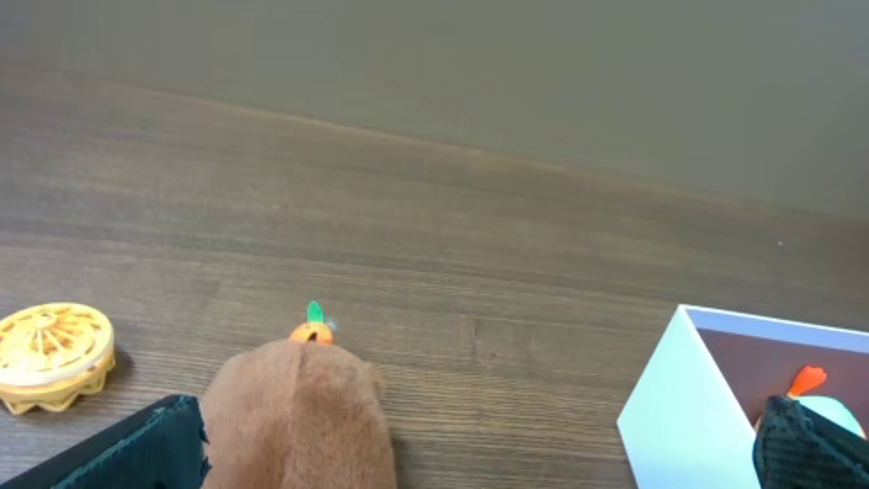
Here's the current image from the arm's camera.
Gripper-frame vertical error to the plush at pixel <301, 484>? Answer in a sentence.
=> The up/down offset of the plush at pixel <301, 484> from the tool axis, in the end effector's frame, is 0.082 m down.
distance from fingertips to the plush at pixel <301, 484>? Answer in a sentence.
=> The gap between the jaw tips and the plush at pixel <301, 484> is about 0.114 m.
